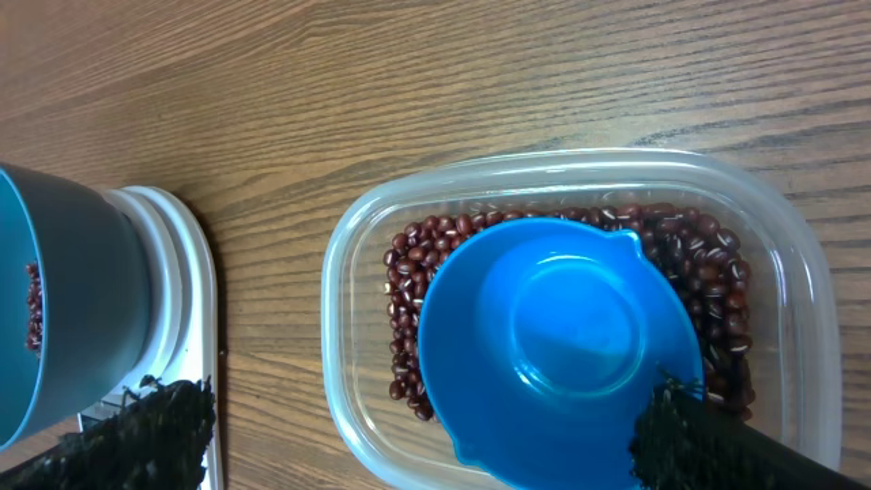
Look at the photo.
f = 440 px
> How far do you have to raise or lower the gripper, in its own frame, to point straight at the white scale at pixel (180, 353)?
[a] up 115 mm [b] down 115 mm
b
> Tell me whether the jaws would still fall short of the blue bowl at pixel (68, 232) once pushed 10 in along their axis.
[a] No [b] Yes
a
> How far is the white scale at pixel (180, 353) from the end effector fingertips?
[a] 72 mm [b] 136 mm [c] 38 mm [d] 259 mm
d
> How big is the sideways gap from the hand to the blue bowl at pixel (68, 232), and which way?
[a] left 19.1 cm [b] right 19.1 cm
a
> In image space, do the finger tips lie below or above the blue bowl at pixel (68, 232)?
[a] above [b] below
b
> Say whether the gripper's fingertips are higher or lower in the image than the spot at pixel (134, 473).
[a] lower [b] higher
b
